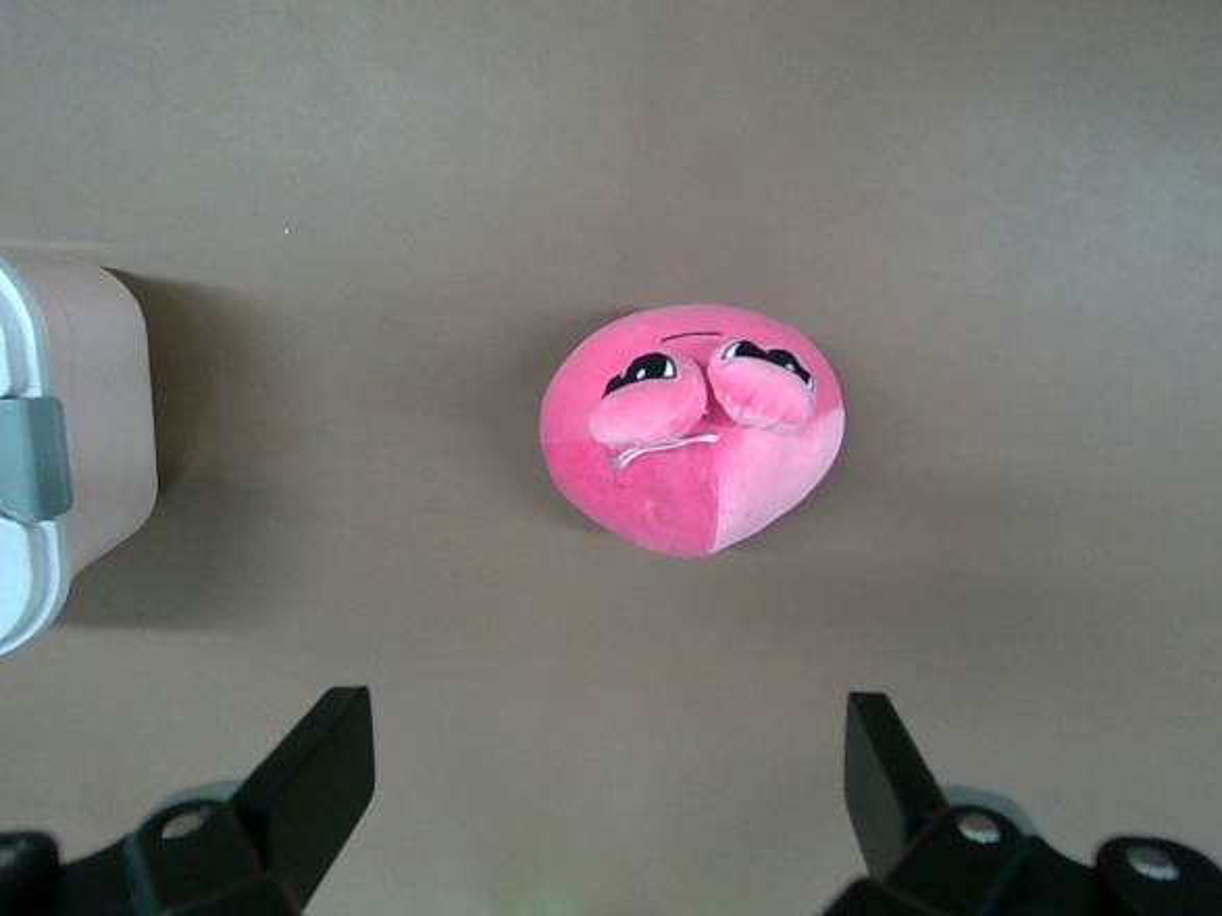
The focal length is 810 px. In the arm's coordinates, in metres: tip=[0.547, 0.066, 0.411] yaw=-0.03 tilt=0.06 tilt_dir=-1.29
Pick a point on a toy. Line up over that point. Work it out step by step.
Toy: at (692, 421)
Spot straight below the gripper: (636, 443)
Offset right in the image ≈ 0.028 m
Offset up in the image ≈ 0.018 m
Image right, in the arm's axes = (cos(yaw), sin(yaw)) = (cos(-0.03), sin(-0.03)) = (1.000, -0.030)
Image up, in the arm's axes = (-sin(yaw), cos(yaw)) = (0.030, 1.000)
Move = offset right × image right + offset up × image up = 0.028 × (1.000, -0.030) + 0.018 × (0.030, 1.000) = (0.029, 0.017) m
Target = tip + move = (0.547, 0.066) + (0.029, 0.017) = (0.576, 0.083) m
Distance to move = √(0.029² + 0.017²) = 0.034 m
Already lined up (within 0.02 m)? 0.034 ≥ 0.02, so no
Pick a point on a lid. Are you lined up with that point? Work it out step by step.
Lid: at (34, 452)
Spot straight below the gripper: (636, 443)
Offset right in the image ≈ -0.308 m
Offset up in the image ≈ 0.005 m
Image right, in the arm's axes = (cos(yaw), sin(yaw)) = (cos(-0.03), sin(-0.03)) = (1.000, -0.030)
Image up, in the arm's axes = (-sin(yaw), cos(yaw)) = (0.030, 1.000)
Move = offset right × image right + offset up × image up = -0.308 × (1.000, -0.030) + 0.005 × (0.030, 1.000) = (-0.308, 0.014) m
Target = tip + move = (0.547, 0.066) + (-0.308, 0.014) = (0.239, 0.080) m
Distance to move = √((-0.308)² + 0.014²) = 0.308 m
Lined up (within 0.02 m)? 0.308 ≥ 0.02, so no
